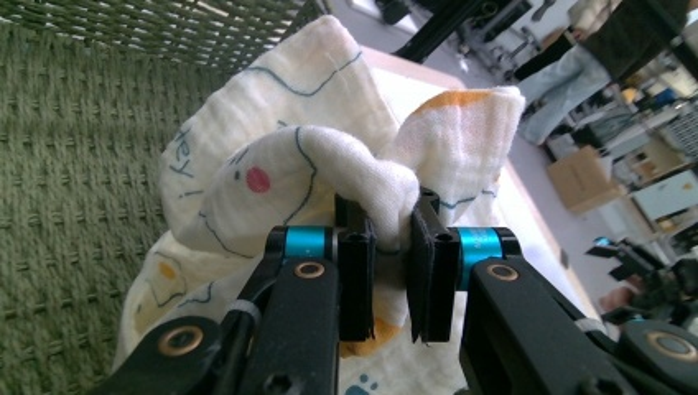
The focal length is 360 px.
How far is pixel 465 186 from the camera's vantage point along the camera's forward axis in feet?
0.370

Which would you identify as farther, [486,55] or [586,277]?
[486,55]

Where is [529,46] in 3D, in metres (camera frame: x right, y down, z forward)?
(1.787, -1.499, 3.525)

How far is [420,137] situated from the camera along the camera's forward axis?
11.0 centimetres

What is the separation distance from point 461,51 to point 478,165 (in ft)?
11.491

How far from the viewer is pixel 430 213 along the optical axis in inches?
3.59

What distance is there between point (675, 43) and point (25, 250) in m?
1.395

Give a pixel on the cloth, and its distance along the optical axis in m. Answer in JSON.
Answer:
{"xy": [330, 155], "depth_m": 0.093}

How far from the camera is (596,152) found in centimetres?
295.8

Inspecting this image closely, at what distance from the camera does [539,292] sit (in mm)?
64

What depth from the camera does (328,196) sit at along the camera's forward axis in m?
0.105

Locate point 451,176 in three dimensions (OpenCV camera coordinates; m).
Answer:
(0.031, -0.006, 0.108)

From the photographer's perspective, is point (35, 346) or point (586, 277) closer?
point (35, 346)

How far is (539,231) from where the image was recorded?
65.5 centimetres

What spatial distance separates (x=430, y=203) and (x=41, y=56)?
281mm

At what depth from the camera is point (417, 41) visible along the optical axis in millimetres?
1518

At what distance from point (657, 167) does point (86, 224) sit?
5742 mm

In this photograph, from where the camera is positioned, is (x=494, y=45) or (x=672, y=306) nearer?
(x=672, y=306)
